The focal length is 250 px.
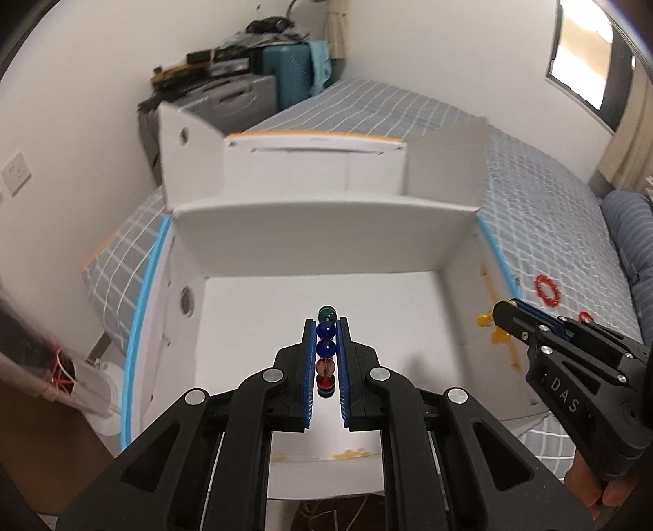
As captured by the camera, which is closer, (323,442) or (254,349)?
(323,442)

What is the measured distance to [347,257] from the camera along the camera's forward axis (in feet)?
0.965

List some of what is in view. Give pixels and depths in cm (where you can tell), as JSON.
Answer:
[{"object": "open white box", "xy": [327, 229], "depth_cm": 25.4}, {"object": "multicoloured bead bracelet", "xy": [327, 351]}]

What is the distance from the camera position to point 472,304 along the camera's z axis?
0.256 m

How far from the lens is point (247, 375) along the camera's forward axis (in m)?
0.242

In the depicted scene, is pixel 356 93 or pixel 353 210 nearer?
pixel 353 210

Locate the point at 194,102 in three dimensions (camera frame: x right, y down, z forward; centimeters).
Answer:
(-34.0, -43.3, 48.6)

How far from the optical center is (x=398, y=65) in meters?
0.864

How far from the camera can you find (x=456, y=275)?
291mm

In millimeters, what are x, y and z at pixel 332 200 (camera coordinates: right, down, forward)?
(7, -62, 226)

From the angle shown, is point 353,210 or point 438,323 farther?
point 438,323

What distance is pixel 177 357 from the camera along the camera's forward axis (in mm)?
206

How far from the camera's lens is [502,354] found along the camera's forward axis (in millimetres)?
197

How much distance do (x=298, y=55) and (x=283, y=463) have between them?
111.8cm

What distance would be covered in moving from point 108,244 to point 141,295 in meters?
0.311

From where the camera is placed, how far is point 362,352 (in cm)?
8.9

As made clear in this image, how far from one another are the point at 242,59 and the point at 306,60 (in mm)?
282

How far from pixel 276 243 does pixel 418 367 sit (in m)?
0.211
